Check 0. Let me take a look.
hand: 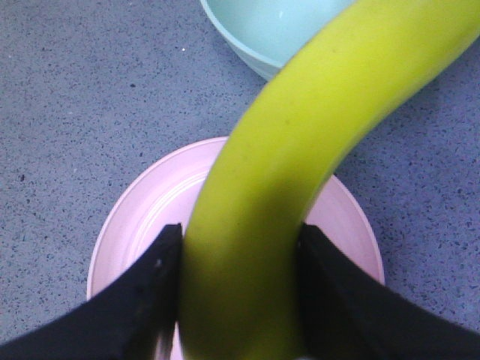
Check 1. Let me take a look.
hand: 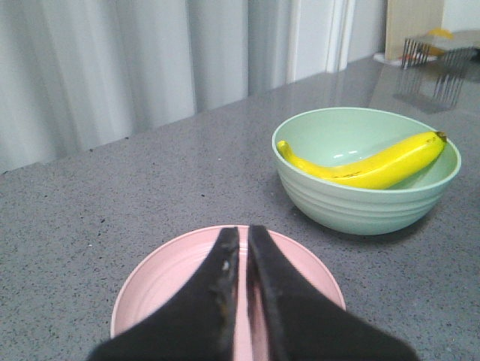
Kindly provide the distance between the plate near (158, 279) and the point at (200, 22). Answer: 0.479 meters
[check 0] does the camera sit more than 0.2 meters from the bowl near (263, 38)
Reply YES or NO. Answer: YES
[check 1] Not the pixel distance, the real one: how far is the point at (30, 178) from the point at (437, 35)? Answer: 1.011 meters
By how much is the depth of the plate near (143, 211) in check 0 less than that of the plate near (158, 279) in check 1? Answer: 0.078 meters
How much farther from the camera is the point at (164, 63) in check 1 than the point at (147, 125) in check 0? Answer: 0.313 meters
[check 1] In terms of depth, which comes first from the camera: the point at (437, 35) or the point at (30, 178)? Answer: The point at (30, 178)
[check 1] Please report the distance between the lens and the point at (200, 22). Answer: 0.668 meters
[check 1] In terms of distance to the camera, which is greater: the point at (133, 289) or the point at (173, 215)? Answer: The point at (173, 215)
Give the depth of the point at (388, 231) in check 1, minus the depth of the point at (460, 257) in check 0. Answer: 0.142 meters
